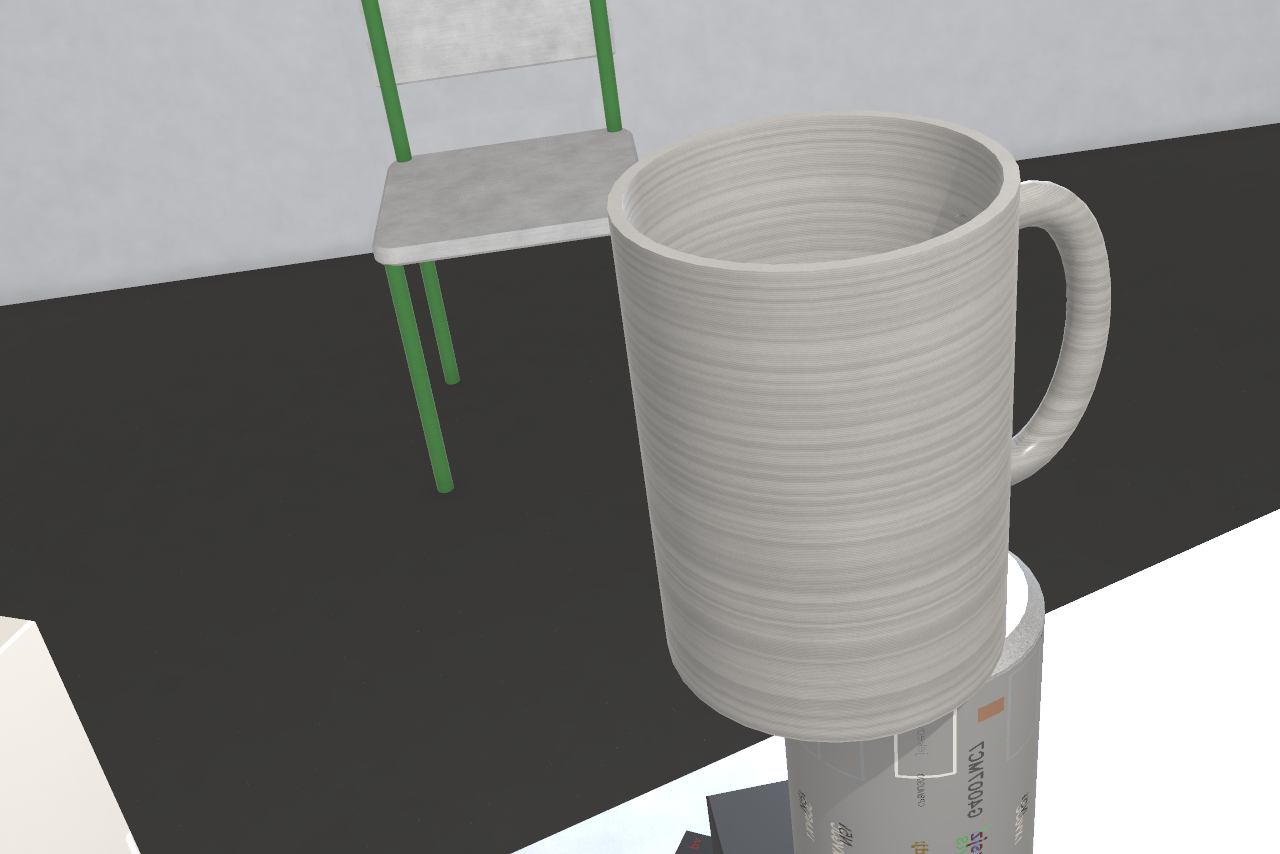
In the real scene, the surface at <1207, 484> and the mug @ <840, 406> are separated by 204 centimetres, point to point.
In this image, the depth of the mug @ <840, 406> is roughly 25 centimetres.
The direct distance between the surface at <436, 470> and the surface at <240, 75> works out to 123 centimetres.
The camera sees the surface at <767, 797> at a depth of 49 centimetres.
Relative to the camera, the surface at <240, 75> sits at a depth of 302 centimetres.
